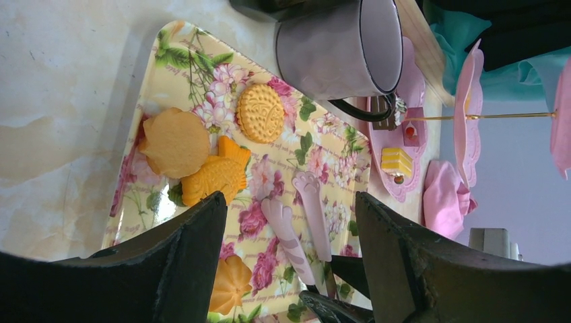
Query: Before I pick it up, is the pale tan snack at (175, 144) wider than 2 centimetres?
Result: yes
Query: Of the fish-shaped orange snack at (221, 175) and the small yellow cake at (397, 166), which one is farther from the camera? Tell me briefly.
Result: The more distant is the small yellow cake.
